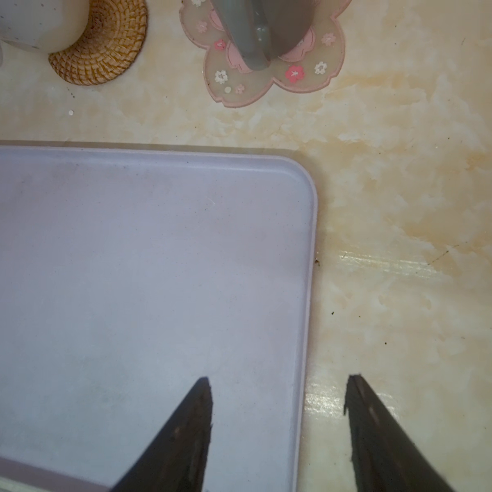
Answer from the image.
fingertip-to-round woven tan rattan coaster at 101,55 distance - 31.1 centimetres.
